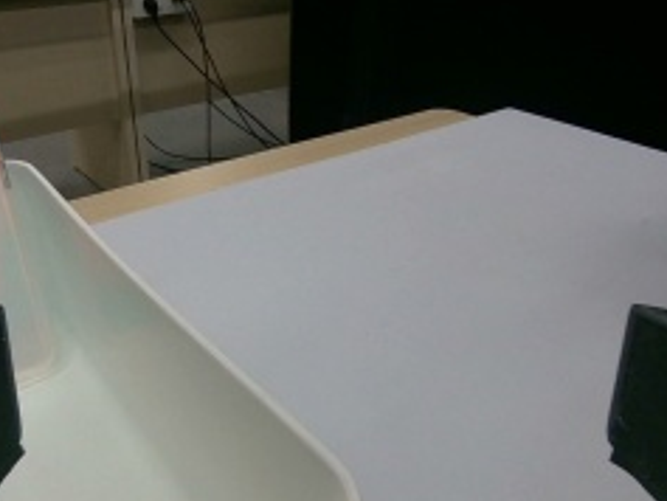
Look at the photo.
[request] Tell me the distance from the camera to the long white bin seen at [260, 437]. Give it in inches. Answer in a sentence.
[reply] The range from the camera to the long white bin seen at [260, 437] is 7 inches.
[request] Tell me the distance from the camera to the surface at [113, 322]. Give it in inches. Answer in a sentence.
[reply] The range from the camera to the surface at [113, 322] is 10 inches.
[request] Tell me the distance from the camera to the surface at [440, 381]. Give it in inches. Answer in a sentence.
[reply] The range from the camera to the surface at [440, 381] is 13 inches.
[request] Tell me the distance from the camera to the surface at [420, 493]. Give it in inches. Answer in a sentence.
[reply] The range from the camera to the surface at [420, 493] is 10 inches.
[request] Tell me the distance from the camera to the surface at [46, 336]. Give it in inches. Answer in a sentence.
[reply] The range from the camera to the surface at [46, 336] is 12 inches.
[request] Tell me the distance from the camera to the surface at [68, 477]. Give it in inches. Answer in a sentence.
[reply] The range from the camera to the surface at [68, 477] is 10 inches.
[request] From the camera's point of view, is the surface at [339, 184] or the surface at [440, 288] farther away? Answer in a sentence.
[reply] Between the surface at [339, 184] and the surface at [440, 288], the one that lies farther from the camera is the surface at [339, 184].
